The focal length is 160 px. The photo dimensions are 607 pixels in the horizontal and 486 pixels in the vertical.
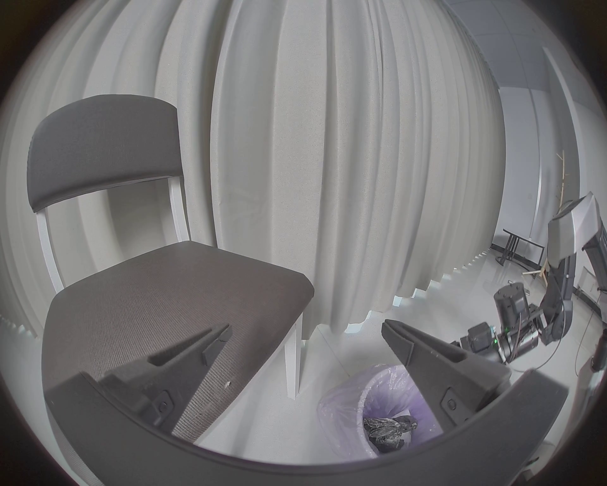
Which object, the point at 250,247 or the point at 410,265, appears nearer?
the point at 250,247

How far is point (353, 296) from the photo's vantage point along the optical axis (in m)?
0.565

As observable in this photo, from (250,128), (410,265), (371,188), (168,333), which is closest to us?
(168,333)

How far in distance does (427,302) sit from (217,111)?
4.066ft

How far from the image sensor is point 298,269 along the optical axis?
48.1 cm

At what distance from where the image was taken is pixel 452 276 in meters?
1.048

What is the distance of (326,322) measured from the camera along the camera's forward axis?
619 mm

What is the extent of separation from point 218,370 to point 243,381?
0.023 meters

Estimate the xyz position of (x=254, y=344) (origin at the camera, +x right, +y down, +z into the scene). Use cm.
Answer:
(-4.6, 9.5, 13.7)

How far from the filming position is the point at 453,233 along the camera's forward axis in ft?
2.594

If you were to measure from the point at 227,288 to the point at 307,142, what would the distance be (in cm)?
36.0

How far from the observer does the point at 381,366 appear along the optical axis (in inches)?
11.09

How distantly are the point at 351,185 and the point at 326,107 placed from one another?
21.7cm

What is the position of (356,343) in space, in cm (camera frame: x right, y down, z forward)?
(22.2, 41.8, 59.9)

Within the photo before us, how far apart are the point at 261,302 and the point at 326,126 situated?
0.398 m

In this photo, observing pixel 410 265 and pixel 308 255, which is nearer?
pixel 308 255

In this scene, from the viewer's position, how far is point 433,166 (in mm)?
558

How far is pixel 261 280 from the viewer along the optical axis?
0.226 m

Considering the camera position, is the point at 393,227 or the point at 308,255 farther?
the point at 393,227

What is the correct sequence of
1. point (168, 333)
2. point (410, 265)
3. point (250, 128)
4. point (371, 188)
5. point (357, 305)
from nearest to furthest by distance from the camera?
point (168, 333)
point (250, 128)
point (371, 188)
point (357, 305)
point (410, 265)

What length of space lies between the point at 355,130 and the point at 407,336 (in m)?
0.482

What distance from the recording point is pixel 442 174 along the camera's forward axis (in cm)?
55.5

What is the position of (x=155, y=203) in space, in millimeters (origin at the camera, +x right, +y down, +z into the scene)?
(-419, -114, 360)
